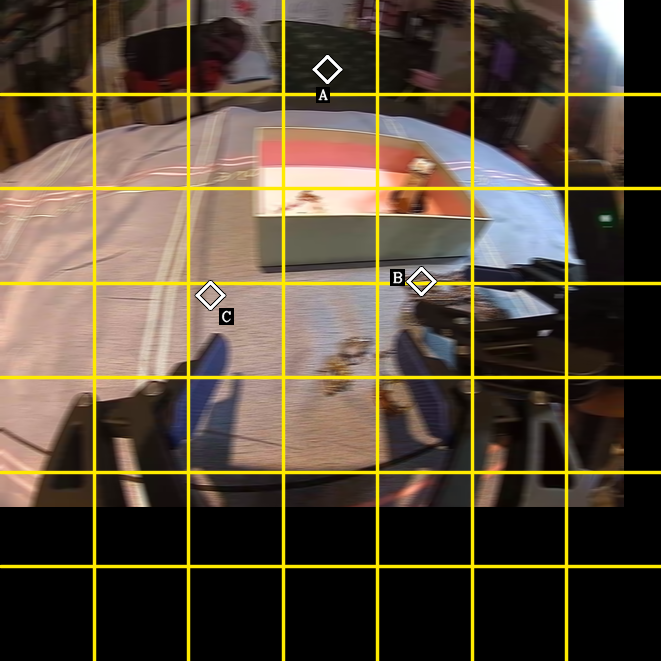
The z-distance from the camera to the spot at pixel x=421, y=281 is 201 mm.
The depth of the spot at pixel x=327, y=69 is 2052 mm.
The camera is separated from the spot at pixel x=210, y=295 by 175 mm.
